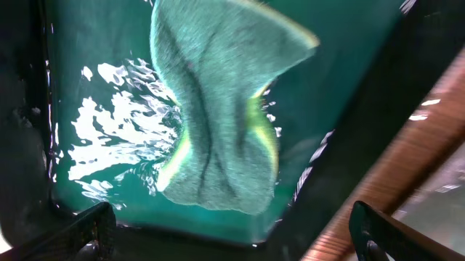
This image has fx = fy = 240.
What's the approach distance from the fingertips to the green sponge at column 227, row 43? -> 0.031 metres.
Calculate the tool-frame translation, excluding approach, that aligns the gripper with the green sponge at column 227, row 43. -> 0.001 metres left / 0.062 metres up.
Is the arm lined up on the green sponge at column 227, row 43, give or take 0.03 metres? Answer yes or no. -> No.
